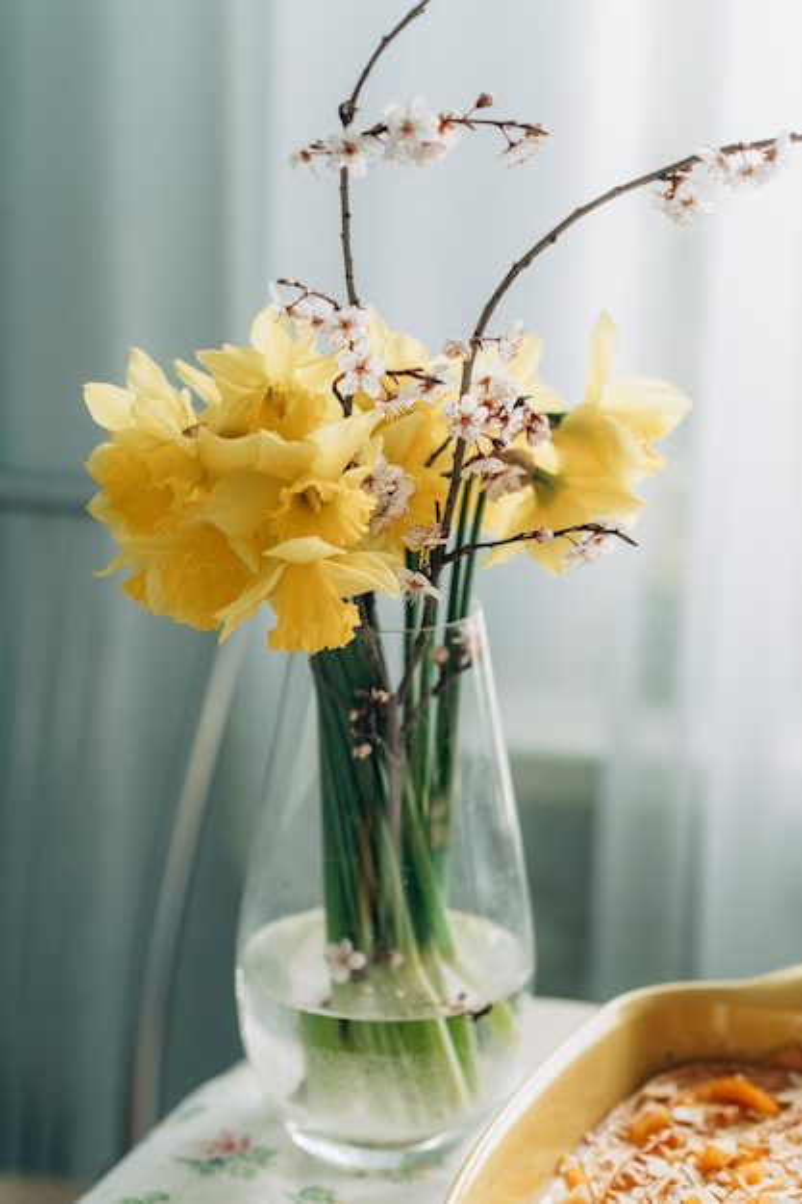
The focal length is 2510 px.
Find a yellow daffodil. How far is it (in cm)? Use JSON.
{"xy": [143, 451], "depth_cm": 110.9}
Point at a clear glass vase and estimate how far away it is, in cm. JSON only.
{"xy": [387, 899], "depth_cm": 119.3}
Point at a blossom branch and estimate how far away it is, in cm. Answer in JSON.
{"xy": [537, 537], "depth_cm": 114.8}
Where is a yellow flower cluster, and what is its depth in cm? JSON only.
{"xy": [316, 474], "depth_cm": 108.8}
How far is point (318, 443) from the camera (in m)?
1.086
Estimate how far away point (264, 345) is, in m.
1.112
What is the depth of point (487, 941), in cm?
124.3
